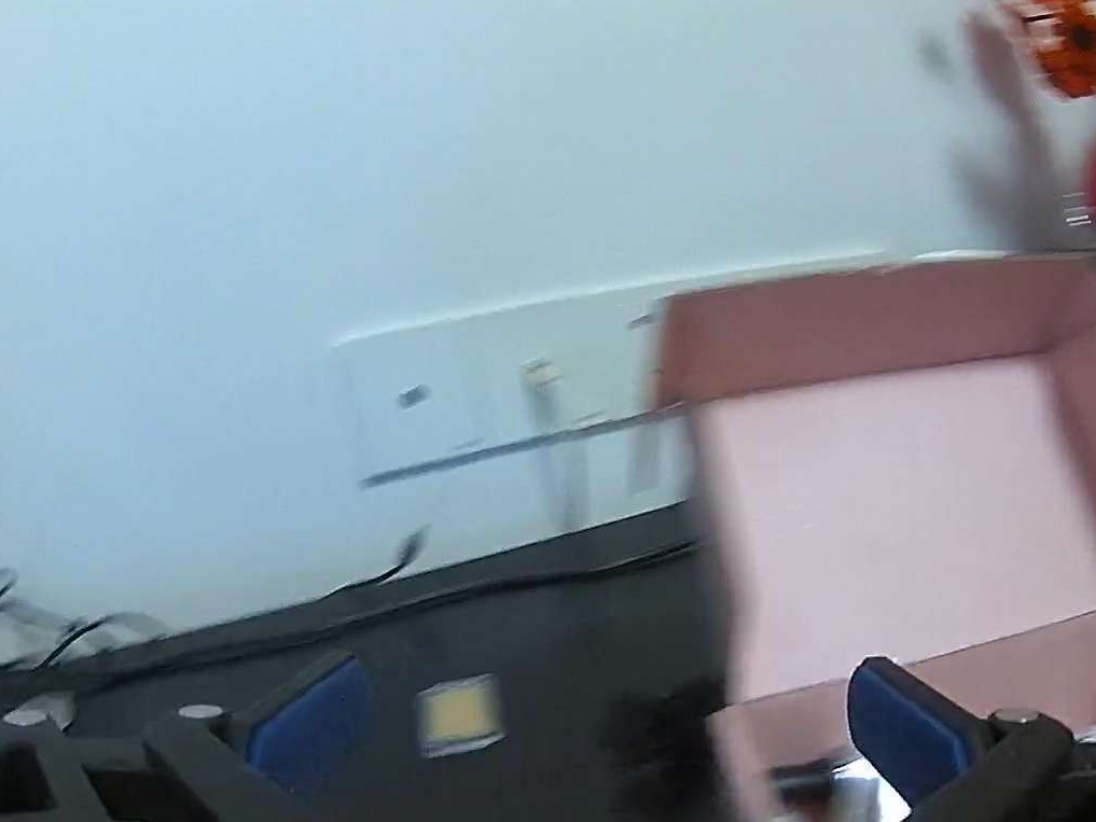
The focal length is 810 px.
gripper aperture needed for the small yellow card? I need it in centimeters. Just the number. -> 4.0
Give a pixel on the desk, and its distance along the optical axis in centimeters. -> (542,602), 46.7 cm
box visible? Return a boolean. -> true
